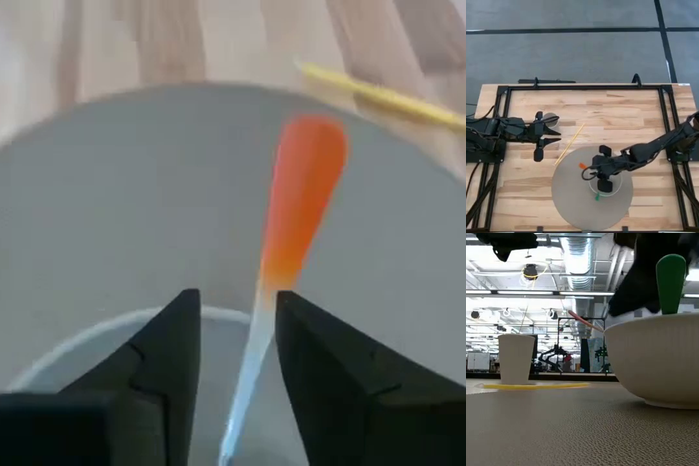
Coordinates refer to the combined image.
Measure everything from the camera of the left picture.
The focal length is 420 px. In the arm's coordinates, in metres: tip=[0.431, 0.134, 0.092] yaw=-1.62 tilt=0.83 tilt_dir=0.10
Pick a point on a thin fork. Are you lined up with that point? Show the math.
Thin fork: pixel (282, 272)
Where the gripper would land, going straight down: (254, 366)
Offset right in the image ≈ 0.017 m
Offset up in the image ≈ 0.046 m
Image right, in the arm's axes = (cos(yaw), sin(yaw)) = (cos(-1.62), sin(-1.62)) = (-0.049, -0.999)
Image up, in the arm's axes = (-sin(yaw), cos(yaw)) = (0.999, -0.049)
Move = offset right × image right + offset up × image up = 0.017 × (-0.049, -0.999) + 0.046 × (0.999, -0.049) = (0.045, -0.019) m
New position = tip + move = (0.431, 0.134) + (0.045, -0.019) = (0.476, 0.115) m
Distance to move = √(0.045² + (-0.019)²) = 0.049 m
Lined up (within 0.02 m)? 0.049 ≥ 0.02, so no
